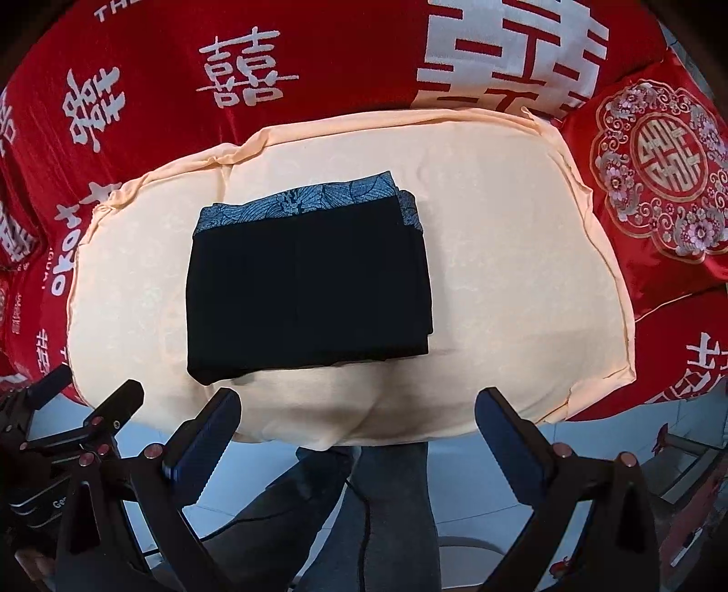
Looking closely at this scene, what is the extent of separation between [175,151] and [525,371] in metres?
0.701

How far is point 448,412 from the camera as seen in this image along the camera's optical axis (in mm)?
319

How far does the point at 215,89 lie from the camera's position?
0.309 m

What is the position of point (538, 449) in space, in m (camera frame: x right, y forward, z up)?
(0.057, 0.066, -0.043)

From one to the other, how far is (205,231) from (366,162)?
245 millimetres

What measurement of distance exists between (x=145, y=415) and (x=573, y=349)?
2.263ft

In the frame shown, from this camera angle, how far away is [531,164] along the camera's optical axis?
0.340m

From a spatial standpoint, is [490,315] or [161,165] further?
[161,165]

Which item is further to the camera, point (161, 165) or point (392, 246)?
point (161, 165)

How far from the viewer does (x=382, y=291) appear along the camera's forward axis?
0.260 m

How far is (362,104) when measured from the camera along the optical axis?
0.366 m

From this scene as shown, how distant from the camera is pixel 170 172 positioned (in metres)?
0.419

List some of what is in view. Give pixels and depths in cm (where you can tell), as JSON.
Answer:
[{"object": "cream cloth", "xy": [514, 273], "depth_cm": 31.8}, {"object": "pants", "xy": [310, 292], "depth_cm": 27.0}, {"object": "red embroidered cushion", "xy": [660, 173]}]

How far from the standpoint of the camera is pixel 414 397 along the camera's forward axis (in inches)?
12.62

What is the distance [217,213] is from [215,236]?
0.101 ft

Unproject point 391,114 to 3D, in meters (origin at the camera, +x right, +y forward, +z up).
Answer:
(0.058, 0.377, 0.322)

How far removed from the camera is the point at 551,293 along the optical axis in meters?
0.309
